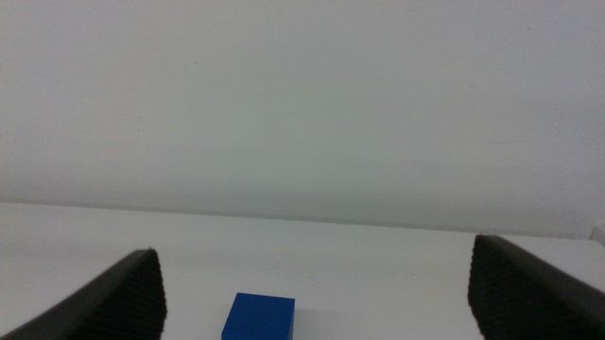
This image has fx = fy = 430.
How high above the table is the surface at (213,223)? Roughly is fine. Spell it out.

Zero centimetres

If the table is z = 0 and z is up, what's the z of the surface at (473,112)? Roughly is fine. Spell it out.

Seventeen centimetres

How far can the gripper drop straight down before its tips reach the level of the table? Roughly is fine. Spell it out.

Twenty-one centimetres

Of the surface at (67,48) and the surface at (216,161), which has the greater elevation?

The surface at (67,48)

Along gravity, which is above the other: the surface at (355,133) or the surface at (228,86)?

The surface at (228,86)

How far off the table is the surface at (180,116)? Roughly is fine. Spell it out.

Thirteen centimetres

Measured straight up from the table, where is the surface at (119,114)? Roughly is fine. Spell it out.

Thirteen centimetres

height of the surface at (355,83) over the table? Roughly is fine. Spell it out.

Nineteen centimetres

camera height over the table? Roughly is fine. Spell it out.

Twenty-eight centimetres

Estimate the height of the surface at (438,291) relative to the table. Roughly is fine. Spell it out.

Zero centimetres

